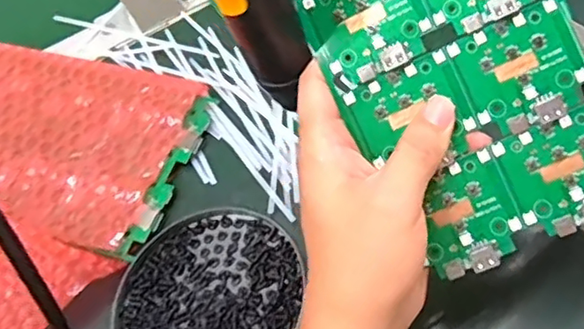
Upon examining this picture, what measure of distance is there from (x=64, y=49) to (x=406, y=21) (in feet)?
1.12

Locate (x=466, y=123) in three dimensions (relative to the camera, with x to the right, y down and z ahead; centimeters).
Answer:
(8.7, -2.0, 27.2)

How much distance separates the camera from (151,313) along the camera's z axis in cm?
38.7

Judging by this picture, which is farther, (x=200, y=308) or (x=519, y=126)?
(x=200, y=308)

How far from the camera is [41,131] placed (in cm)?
46.7

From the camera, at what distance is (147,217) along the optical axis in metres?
0.42

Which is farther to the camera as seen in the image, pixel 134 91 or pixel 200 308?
pixel 134 91

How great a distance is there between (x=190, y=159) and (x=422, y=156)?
0.22m

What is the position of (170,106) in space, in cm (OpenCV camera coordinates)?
(-8.6, -4.5, 44.8)

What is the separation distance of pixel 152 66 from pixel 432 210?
29.1cm

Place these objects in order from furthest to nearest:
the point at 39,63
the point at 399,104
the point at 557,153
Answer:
the point at 39,63, the point at 399,104, the point at 557,153

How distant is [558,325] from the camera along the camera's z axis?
347 millimetres

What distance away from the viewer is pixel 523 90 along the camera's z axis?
25.9cm

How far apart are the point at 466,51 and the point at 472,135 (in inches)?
1.66

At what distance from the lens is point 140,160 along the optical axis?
0.44 m

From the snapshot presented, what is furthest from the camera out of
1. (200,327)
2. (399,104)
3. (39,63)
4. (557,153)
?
(39,63)

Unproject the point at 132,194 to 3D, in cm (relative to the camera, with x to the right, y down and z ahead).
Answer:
(-10.3, 1.7, 42.7)

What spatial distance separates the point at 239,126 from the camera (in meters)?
0.45

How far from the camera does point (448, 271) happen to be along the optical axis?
0.940 feet

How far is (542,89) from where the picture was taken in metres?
0.26

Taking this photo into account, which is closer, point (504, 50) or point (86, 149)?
point (504, 50)

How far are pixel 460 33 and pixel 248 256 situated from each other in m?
0.21

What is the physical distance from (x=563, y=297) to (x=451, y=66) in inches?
7.17
